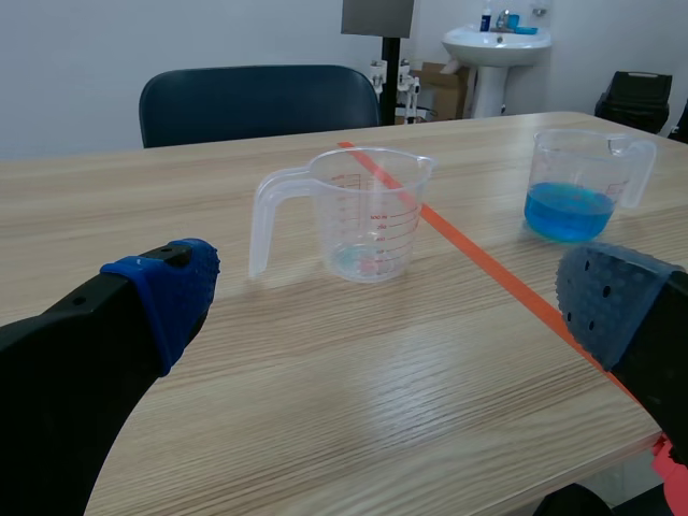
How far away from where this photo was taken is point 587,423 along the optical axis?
233 mm

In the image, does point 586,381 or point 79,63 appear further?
point 79,63

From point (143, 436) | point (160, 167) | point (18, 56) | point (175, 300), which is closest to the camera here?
point (175, 300)

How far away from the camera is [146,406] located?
234mm

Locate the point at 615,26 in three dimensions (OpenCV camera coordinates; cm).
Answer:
(143.0, -128.0, 223.4)

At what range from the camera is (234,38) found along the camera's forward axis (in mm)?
1716

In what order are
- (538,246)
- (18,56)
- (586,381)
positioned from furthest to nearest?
(18,56) → (538,246) → (586,381)

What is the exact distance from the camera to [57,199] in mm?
457

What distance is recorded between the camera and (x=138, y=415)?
0.229 m

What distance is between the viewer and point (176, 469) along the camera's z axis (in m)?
0.204

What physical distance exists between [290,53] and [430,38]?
1075 millimetres

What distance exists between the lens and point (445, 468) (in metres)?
0.209

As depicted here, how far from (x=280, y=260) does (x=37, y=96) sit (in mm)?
1664

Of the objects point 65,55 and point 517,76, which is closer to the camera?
point 65,55

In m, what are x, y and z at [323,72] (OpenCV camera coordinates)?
(-0.047, -0.371, 0.808)

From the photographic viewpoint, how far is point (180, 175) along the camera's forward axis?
523 millimetres

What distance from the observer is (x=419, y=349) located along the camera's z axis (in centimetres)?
27.8

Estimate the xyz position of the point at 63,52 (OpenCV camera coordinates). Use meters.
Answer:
(-1.000, -0.754, 1.475)

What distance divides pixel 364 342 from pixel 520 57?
2.488 metres

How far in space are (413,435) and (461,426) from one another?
2.8 centimetres

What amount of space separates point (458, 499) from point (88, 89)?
1869 millimetres

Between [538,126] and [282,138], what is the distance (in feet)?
1.523

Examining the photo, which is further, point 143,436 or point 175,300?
point 143,436
